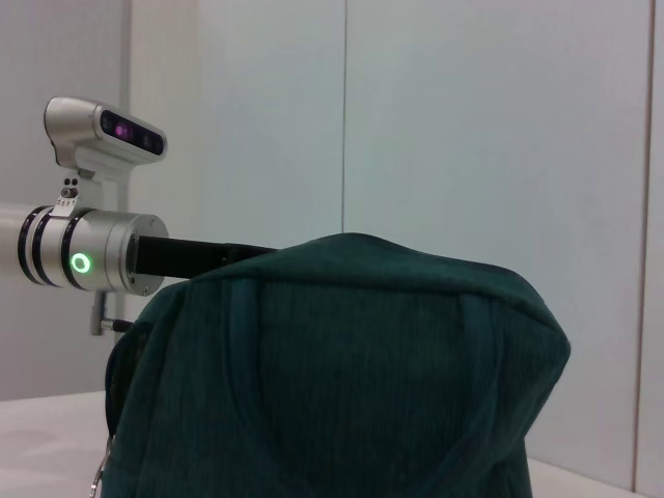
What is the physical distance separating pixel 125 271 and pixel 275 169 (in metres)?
0.450

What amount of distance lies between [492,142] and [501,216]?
71mm

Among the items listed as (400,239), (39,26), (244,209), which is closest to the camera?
(400,239)

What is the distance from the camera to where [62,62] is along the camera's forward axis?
1188 mm

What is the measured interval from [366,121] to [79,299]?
32.06 inches

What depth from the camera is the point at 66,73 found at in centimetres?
119.4

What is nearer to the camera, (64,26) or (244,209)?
(244,209)

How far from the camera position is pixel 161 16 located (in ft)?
3.684

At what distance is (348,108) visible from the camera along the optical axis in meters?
0.752

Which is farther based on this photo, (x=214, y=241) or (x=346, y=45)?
(x=214, y=241)

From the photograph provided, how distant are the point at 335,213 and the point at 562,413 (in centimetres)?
34.8

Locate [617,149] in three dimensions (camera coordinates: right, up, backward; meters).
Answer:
(0.228, 0.083, -0.518)

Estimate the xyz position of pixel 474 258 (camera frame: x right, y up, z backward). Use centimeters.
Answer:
(13.5, -0.8, -62.6)

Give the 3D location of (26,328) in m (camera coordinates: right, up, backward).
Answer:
(-0.606, -0.150, -1.230)

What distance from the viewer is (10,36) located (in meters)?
1.134

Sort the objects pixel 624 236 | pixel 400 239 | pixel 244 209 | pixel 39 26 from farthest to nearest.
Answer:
pixel 39 26
pixel 244 209
pixel 400 239
pixel 624 236

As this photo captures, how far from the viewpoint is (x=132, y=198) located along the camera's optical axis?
4.104ft

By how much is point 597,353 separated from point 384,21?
0.415 m

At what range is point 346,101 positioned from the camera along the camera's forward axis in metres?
0.755

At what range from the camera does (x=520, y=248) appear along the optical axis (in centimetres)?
59.0

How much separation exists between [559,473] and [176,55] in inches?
34.48

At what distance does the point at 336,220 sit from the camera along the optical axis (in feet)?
2.542

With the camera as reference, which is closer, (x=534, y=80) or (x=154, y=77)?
(x=534, y=80)
